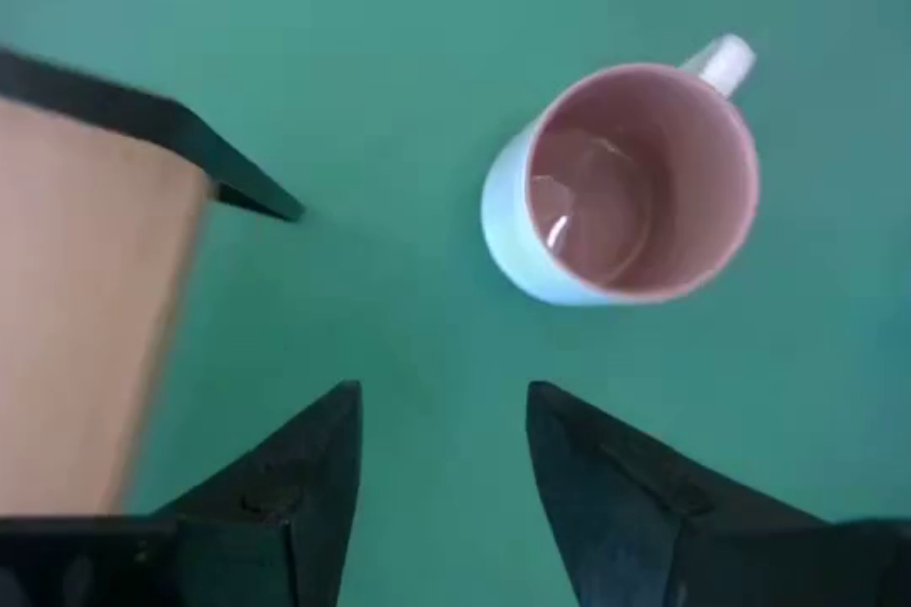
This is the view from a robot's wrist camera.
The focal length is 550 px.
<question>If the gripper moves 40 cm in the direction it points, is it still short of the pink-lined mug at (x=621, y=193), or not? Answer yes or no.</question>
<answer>no</answer>
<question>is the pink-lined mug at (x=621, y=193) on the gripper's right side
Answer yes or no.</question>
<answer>yes</answer>
